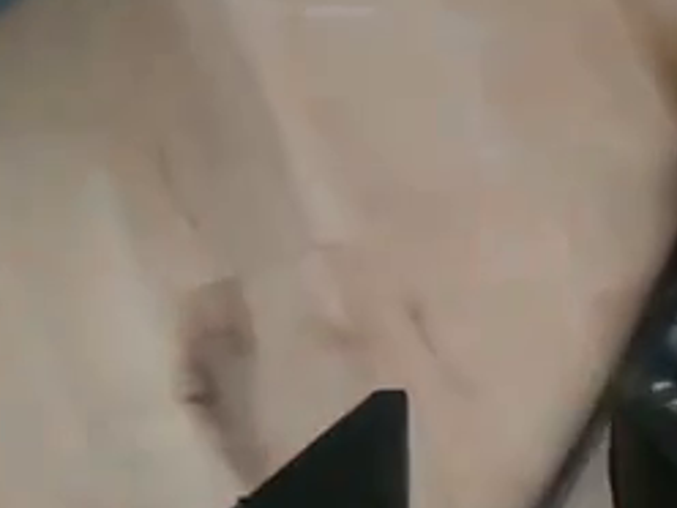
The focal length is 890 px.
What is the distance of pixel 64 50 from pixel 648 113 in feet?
0.449

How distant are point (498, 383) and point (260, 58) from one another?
3.61 inches

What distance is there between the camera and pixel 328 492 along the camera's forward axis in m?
0.075

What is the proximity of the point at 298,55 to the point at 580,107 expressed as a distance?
0.068 meters

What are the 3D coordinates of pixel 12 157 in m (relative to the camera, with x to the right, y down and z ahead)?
(-0.068, -0.020, 0.197)

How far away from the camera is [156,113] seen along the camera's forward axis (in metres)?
0.202

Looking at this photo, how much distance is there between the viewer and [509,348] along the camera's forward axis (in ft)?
0.626

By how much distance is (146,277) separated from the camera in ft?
0.624

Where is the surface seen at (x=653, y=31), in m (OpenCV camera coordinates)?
(0.080, -0.057, 0.221)

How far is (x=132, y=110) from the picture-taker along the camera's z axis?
20.2 centimetres

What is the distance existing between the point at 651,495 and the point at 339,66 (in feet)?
0.473

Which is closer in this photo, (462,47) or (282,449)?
(282,449)

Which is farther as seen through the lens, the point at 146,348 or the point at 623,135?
the point at 623,135

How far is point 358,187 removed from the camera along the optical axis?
0.201 m

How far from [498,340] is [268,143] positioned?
0.220 feet

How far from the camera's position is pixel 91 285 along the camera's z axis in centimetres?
18.9

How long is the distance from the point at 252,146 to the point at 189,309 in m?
0.040

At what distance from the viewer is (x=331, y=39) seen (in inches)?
8.36

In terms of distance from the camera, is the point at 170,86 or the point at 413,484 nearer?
the point at 413,484

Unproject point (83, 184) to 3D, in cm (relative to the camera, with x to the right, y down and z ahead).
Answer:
(-5.4, -1.5, 19.6)

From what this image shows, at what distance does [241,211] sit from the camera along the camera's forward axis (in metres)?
0.196
